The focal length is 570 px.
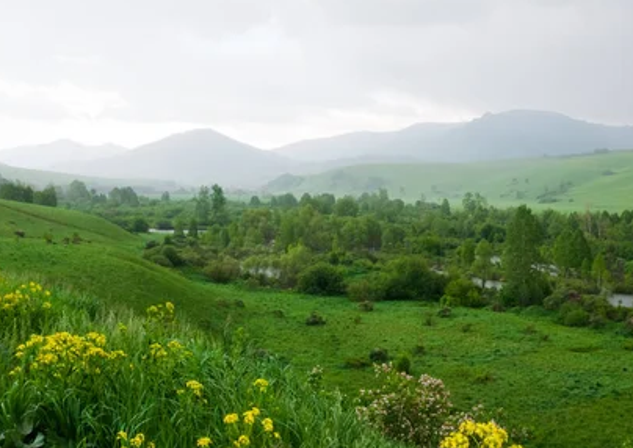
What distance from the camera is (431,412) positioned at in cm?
1970

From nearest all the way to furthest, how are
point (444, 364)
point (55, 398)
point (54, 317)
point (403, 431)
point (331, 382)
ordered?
point (55, 398) → point (54, 317) → point (403, 431) → point (331, 382) → point (444, 364)

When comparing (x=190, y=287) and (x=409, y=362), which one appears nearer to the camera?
(x=409, y=362)

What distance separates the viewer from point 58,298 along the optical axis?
41.8 feet

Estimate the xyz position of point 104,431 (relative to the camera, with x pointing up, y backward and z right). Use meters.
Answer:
(-2.37, -6.51, -2.41)

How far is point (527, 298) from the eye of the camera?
7256cm

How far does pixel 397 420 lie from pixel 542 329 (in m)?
42.1

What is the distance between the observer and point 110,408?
669cm

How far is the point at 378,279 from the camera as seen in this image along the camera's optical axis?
79200 millimetres

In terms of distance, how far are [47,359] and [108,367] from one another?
2.94 ft

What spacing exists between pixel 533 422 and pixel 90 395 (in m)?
28.6

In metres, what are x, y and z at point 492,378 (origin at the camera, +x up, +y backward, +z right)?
(-10.54, -37.77, 12.02)

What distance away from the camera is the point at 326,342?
163ft

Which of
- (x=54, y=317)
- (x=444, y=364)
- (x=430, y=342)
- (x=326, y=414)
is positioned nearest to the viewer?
(x=326, y=414)

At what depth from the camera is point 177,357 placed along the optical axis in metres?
8.34

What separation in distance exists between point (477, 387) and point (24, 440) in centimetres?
3359

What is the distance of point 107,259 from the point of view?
57.7 meters

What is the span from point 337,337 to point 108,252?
28.9 metres

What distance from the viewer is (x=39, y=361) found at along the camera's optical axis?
22.6 ft

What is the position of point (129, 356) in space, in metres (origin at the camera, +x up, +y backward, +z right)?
(-1.91, -8.23, -2.66)

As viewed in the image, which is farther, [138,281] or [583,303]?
[583,303]

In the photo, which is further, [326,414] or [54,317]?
[54,317]

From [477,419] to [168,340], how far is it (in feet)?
70.4
